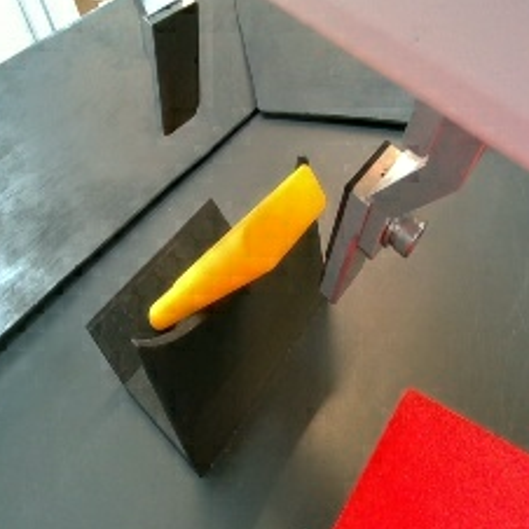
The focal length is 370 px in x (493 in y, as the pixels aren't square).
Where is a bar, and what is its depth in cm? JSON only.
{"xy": [237, 263], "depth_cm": 12.8}
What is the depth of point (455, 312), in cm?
20.2
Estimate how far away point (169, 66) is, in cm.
15.3
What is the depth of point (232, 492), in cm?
18.0
